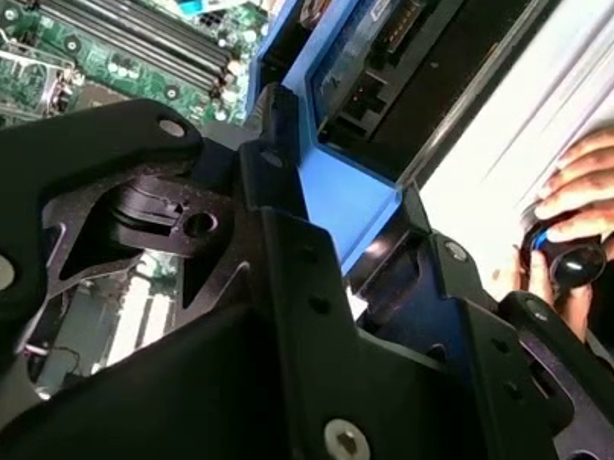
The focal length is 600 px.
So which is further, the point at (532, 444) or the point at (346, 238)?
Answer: point at (346, 238)
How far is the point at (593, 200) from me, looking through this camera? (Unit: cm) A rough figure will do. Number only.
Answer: 47
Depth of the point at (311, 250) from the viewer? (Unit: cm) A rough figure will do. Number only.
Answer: 9
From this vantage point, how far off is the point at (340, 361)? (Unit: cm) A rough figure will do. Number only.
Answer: 8
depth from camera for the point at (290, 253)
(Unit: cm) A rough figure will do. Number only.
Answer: 9
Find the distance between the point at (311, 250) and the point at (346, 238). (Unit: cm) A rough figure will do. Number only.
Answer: 5
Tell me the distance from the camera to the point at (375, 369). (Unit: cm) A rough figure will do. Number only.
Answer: 9
